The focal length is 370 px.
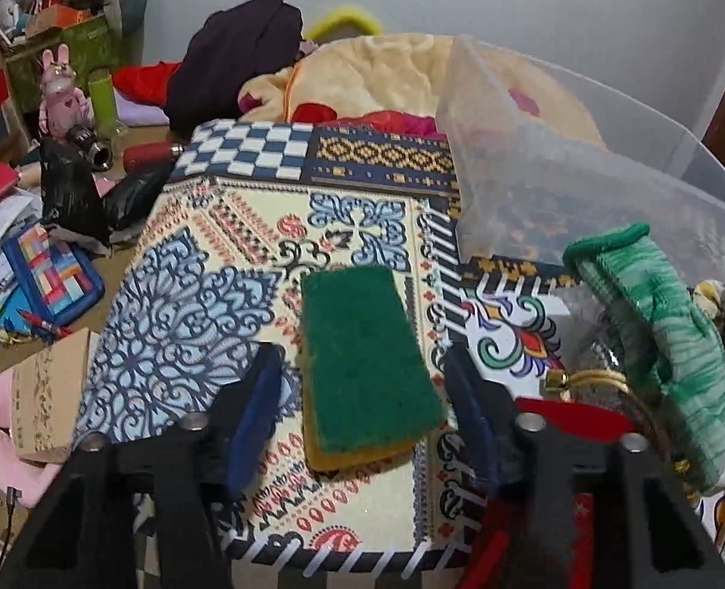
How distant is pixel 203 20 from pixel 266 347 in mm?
1638

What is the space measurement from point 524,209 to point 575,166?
0.031 metres

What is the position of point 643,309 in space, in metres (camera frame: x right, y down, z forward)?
(0.099, 0.008, 0.102)

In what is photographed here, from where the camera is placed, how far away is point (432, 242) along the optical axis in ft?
0.598

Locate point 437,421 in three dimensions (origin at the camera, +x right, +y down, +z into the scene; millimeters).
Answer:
(22, 37, 101)

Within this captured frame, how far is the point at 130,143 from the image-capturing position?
662mm

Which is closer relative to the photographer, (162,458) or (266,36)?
(162,458)

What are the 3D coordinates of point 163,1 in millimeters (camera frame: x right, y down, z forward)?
(-851, -1198, 992)

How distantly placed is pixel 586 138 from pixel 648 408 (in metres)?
0.259

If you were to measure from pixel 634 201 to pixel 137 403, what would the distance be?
0.231 metres

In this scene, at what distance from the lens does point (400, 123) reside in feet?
1.345

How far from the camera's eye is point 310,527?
0.328ft

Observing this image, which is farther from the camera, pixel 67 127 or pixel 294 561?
pixel 67 127

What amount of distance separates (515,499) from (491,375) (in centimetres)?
7.9

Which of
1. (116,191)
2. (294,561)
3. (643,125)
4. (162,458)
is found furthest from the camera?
(116,191)

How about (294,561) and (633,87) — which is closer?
(294,561)

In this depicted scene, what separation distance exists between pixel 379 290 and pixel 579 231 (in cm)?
10.9

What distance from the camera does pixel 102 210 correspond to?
45.2cm

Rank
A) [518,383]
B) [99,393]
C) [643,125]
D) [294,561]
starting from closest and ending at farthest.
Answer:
1. [294,561]
2. [99,393]
3. [518,383]
4. [643,125]

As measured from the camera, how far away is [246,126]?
0.759ft

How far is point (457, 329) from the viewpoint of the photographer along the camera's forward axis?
0.153m

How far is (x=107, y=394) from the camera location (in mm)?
113

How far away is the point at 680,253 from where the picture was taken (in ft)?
0.534
